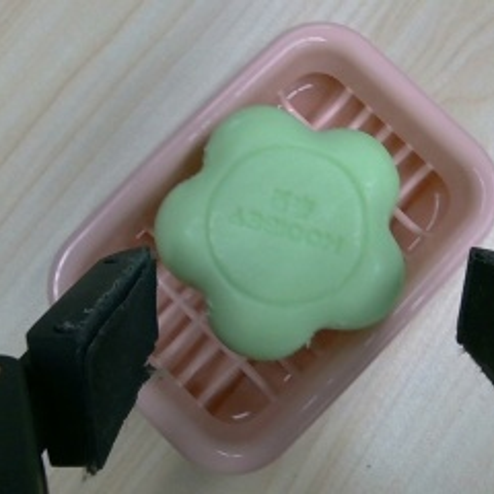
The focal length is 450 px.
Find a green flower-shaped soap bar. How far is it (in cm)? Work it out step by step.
Pixel: (274, 231)
Opposite edges: (169, 268), (399, 182)
Apparent size = sqrt((399 - 169)**2 + (268 - 182)**2) = 246 px
True size ~ 6.3 cm
Distance from the camera = focal length * true size / apparent size = 450 * 6.3 / 246 = 11.5 cm
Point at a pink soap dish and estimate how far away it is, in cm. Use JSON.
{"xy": [231, 406], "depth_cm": 13.9}
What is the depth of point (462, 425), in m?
0.155
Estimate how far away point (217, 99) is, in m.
0.134
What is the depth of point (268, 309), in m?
0.107
